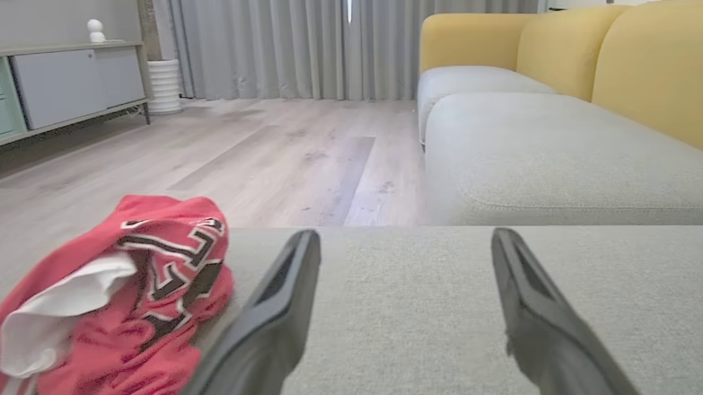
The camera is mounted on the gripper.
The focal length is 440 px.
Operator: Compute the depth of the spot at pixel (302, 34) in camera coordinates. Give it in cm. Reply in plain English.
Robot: Seen from the camera, the spot at pixel (302, 34) lies at a depth of 365.5 centimetres.
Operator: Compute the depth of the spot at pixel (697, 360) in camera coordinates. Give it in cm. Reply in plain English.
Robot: Seen from the camera, the spot at pixel (697, 360) lies at a depth of 24.6 centimetres.
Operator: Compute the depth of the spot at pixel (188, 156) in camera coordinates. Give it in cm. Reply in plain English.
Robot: Seen from the camera, the spot at pixel (188, 156) lies at a depth of 219.8 centimetres.
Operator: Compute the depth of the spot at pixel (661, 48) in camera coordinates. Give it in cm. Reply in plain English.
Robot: Seen from the camera, the spot at pixel (661, 48) lies at a depth of 110.0 centimetres.
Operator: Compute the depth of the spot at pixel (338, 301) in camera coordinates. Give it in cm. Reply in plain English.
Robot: Seen from the camera, the spot at pixel (338, 301) lies at a depth of 34.1 centimetres.
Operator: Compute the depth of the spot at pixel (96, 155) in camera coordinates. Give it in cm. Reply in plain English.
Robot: Seen from the camera, the spot at pixel (96, 155) lies at a depth of 226.0 centimetres.
